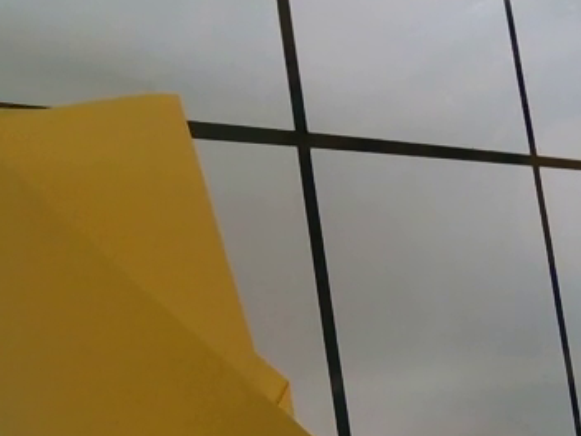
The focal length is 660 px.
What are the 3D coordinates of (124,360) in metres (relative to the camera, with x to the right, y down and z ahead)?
(-0.028, 0.024, 0.112)

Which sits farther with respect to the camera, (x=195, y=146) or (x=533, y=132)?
(x=533, y=132)

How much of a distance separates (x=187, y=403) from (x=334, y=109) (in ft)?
0.294

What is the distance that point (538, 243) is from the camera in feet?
0.701

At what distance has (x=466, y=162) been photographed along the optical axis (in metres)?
0.200

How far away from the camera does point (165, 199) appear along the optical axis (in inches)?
5.27

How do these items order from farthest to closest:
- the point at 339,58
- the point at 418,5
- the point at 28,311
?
the point at 418,5 > the point at 339,58 > the point at 28,311

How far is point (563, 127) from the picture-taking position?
0.239 metres

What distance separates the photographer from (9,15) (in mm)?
130

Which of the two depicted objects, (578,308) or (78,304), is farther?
(578,308)

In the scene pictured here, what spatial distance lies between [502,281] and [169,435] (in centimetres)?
12.4

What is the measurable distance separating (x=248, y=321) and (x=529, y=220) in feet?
0.377

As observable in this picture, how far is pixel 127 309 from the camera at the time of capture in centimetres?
11.3

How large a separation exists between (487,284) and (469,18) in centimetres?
8.8

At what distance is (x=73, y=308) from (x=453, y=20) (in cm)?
15.5

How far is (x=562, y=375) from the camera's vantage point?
207mm

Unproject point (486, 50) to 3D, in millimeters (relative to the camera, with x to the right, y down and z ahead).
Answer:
(66, -56, 219)

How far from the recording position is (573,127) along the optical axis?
0.796 ft

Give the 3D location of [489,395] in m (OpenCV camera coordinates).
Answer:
(0.058, 0.052, 0.184)

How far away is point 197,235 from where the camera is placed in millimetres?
137

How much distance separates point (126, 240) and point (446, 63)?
0.122m

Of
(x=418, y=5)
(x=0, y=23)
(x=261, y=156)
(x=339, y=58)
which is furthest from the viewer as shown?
(x=418, y=5)
